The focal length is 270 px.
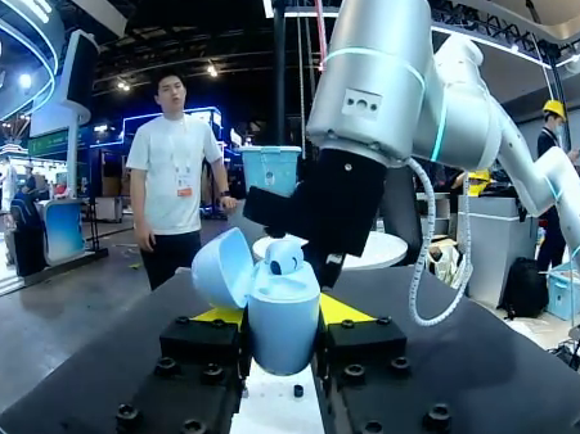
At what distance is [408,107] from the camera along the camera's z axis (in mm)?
190

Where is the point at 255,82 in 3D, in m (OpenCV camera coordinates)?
(-0.753, -2.930, 5.376)

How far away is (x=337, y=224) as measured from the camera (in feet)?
0.69

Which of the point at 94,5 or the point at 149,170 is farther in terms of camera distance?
the point at 94,5

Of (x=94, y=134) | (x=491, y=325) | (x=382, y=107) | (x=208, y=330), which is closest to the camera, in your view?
(x=208, y=330)

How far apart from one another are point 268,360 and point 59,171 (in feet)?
15.50

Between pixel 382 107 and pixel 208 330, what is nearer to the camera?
pixel 208 330

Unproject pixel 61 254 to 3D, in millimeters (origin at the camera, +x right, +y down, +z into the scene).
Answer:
(-2578, 504, 2239)

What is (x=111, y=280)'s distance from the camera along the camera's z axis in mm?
2219

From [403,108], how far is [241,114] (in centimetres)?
584.2

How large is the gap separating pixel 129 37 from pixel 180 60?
1.39 metres

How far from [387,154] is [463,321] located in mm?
364

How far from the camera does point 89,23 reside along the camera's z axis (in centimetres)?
204.3

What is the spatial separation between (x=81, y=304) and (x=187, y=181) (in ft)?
5.04

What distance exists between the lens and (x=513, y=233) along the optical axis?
4.663 ft

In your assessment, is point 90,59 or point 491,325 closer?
point 491,325

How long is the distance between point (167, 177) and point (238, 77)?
16.860ft

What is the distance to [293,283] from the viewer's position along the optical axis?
3.69 inches

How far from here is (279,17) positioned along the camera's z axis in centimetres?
252.0

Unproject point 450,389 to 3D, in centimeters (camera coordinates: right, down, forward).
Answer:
(18.5, 20.5, 22.5)

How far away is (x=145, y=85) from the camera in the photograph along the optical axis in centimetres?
508.7

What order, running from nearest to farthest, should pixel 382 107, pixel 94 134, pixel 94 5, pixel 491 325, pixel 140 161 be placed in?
pixel 382 107 < pixel 491 325 < pixel 140 161 < pixel 94 5 < pixel 94 134

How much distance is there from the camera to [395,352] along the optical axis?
0.244 ft
